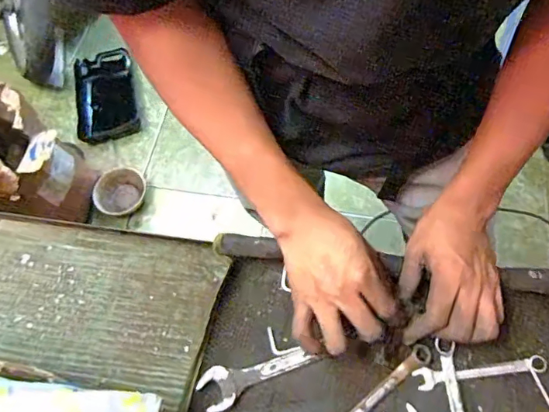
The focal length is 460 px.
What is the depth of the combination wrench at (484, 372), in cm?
44.4
